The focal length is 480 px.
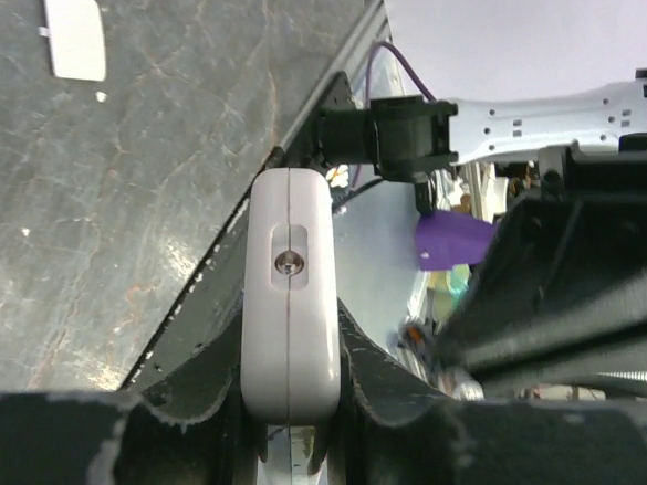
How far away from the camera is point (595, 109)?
0.462 meters

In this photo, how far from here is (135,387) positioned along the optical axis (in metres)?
0.335

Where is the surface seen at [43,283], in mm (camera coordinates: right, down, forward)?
(-163, 24, 268)

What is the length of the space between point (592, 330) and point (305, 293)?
0.105 meters

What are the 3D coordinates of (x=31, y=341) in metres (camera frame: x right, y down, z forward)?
(-0.167, 0.057, 0.263)

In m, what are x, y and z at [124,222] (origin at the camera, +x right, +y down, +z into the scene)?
(-0.136, -0.014, 0.317)

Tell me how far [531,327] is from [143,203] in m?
0.270

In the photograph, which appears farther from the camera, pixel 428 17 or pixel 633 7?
pixel 428 17

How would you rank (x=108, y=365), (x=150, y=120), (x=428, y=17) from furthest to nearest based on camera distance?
(x=428, y=17), (x=150, y=120), (x=108, y=365)

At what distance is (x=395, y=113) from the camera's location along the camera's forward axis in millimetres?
472

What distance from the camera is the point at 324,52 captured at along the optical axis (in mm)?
568

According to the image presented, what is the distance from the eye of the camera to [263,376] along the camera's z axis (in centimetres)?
7.5

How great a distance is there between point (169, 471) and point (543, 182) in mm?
183

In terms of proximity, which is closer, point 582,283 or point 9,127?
point 582,283

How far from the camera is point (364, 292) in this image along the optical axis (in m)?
0.725

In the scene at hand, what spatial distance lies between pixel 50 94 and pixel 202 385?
0.824ft

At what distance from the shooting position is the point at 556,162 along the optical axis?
0.187m

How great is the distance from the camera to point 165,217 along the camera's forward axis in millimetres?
351

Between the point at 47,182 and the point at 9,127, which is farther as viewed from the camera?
the point at 47,182

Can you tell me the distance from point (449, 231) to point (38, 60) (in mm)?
784

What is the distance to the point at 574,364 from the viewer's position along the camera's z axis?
148mm

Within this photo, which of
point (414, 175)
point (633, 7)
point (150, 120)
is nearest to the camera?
point (150, 120)

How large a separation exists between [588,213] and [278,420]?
14.4cm
